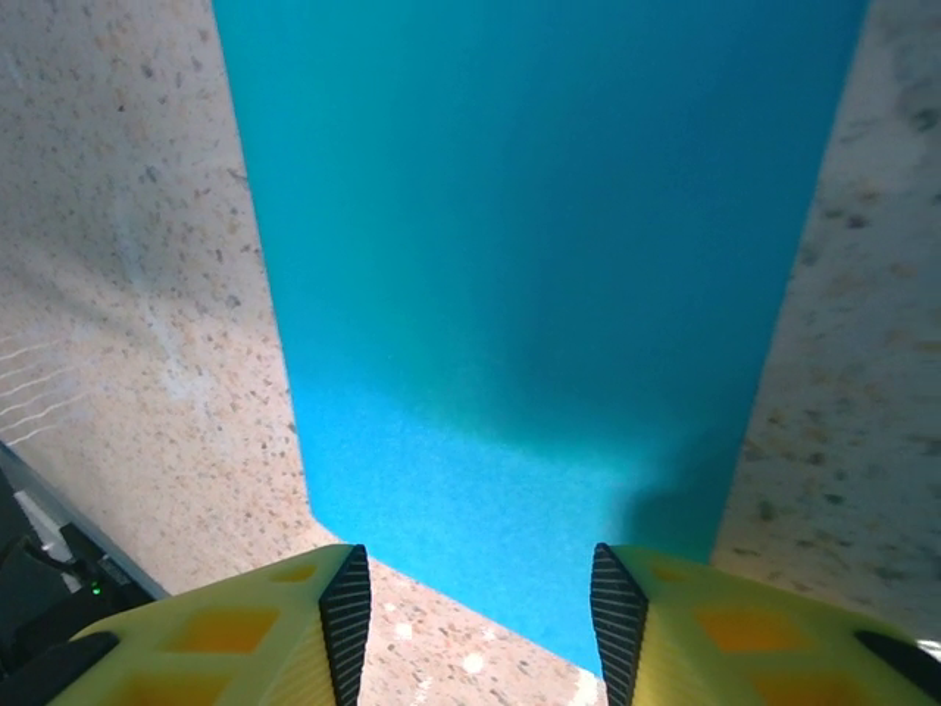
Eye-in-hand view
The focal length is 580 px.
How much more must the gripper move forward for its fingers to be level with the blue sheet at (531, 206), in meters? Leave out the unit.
0.014

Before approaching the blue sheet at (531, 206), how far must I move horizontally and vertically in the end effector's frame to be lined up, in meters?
right by 0.007 / up by 0.055

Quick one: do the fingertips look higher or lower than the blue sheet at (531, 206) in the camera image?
lower

